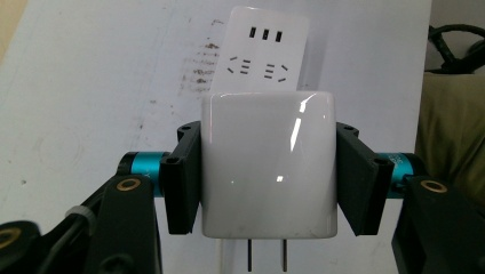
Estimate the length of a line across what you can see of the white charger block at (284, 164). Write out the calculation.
Real size: about 4.0 cm
Opposite edges: (203, 164), (334, 164)
Size in the image = 334 - 203 = 131 px
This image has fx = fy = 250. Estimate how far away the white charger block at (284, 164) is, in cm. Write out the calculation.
Depth = focal length * real size / size in the image = 250 * 4.0 / 131 = 7.6 cm
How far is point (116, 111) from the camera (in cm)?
28.9
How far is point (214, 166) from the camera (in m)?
0.075
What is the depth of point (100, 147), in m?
0.282
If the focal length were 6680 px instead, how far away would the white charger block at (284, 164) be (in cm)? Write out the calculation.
Depth = focal length * real size / size in the image = 6680 * 4.0 / 131 = 204.0 cm
